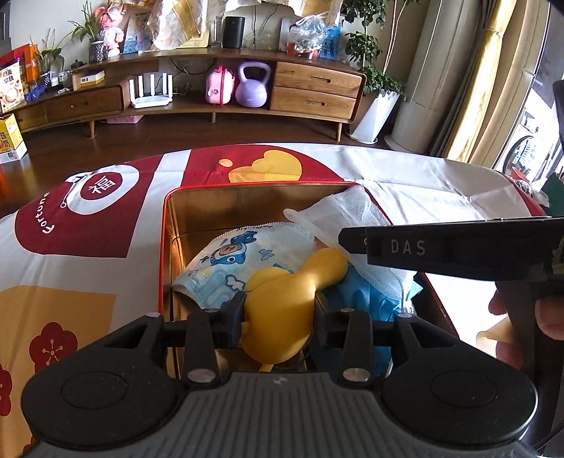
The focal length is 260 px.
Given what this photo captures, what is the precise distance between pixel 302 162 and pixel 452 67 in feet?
5.12

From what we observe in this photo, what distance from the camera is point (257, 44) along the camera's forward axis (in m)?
1.34

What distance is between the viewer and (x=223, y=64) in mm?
1249

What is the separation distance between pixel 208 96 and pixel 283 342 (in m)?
1.47

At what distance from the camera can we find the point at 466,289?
25.1 cm

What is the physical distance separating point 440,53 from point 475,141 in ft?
2.00

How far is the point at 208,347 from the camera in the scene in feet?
0.24

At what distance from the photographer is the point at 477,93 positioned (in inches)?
41.54

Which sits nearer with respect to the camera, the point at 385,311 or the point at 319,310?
the point at 319,310

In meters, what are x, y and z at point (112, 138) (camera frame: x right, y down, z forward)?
(-0.989, -0.571, 1.268)

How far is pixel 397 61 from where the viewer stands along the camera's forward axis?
132.0 cm

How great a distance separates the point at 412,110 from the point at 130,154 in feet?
5.67

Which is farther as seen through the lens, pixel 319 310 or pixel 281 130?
pixel 281 130

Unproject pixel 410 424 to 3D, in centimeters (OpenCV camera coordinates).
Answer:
(2.8, 4.1, 4.1)

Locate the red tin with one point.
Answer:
(169, 225)

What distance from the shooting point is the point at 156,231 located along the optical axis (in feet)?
0.80

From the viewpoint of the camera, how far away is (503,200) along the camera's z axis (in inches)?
14.55

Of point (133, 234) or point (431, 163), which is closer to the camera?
point (133, 234)

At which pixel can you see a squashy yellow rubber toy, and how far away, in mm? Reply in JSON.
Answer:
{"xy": [282, 292], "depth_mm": 125}
